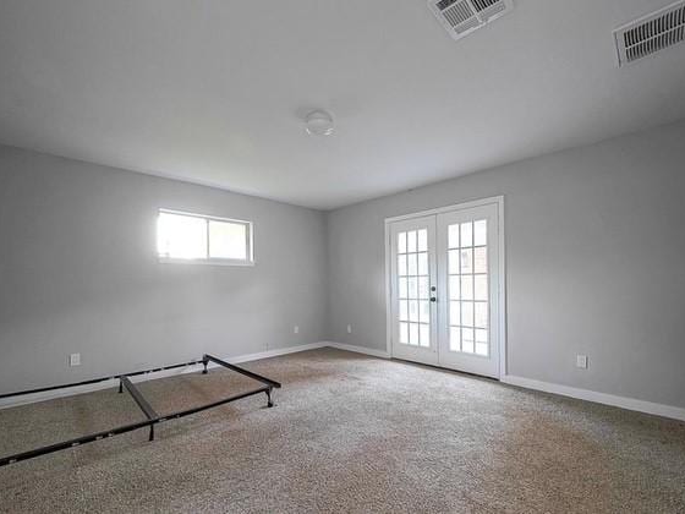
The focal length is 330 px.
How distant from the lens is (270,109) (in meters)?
2.61

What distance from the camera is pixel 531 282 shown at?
12.0 ft

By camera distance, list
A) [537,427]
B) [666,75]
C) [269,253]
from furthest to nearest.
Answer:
[269,253] → [537,427] → [666,75]

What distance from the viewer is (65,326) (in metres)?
3.54

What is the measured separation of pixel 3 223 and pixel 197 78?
270 cm

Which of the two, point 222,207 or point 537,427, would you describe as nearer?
point 537,427

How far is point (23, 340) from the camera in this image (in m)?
3.31

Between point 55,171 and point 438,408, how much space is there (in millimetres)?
4606

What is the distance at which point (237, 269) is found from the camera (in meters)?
4.99

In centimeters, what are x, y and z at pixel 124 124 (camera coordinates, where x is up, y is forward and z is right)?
(113, 284, -186)

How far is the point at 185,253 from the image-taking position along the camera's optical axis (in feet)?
14.9

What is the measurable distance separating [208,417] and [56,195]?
9.34 ft

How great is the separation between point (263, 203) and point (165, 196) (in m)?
1.45

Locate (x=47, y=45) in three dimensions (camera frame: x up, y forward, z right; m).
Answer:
(1.20, 1.90, -1.68)

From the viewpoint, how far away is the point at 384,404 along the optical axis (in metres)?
3.20

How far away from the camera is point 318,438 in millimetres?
2519

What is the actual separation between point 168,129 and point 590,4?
10.1ft

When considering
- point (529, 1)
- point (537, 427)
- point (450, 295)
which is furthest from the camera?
point (450, 295)

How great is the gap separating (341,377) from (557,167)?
3.42 m

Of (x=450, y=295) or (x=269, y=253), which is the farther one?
(x=269, y=253)

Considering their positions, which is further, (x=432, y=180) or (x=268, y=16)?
(x=432, y=180)

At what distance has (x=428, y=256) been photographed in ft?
15.1

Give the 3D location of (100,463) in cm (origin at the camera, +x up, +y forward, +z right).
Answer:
(-138, 223, -161)
